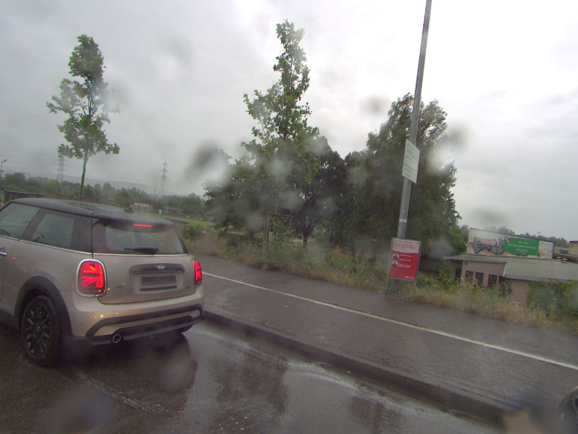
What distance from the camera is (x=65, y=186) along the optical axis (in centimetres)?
2144

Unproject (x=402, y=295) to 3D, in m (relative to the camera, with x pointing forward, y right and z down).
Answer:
(7.62, 2.46, 1.63)

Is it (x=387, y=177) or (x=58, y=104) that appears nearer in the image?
(x=58, y=104)

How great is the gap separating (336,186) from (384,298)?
3844cm

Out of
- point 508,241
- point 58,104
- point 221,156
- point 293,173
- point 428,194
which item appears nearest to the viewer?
point 293,173

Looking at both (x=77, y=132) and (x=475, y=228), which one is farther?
(x=475, y=228)

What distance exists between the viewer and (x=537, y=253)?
46744 millimetres

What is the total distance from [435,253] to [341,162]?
24.8 meters

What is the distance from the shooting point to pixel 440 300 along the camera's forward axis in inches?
300

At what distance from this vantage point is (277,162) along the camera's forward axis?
36.6 feet

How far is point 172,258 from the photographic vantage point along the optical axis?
12.7 feet

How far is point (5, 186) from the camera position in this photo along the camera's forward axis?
19966mm

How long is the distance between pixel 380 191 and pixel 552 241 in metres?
29.3

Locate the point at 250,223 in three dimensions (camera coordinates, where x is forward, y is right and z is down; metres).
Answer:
(47.04, -5.08, 0.87)

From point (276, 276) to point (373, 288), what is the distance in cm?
236

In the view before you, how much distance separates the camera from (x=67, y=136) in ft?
57.0

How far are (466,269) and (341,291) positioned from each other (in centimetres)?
3174

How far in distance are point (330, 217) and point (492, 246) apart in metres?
23.5

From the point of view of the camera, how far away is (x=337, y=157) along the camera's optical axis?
40273 millimetres

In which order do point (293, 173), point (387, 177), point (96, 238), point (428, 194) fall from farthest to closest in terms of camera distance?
point (428, 194)
point (387, 177)
point (293, 173)
point (96, 238)

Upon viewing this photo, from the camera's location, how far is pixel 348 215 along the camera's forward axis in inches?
1745

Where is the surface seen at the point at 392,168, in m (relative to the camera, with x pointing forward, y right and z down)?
(34.39, 10.07, -4.50)

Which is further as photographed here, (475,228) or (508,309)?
(475,228)
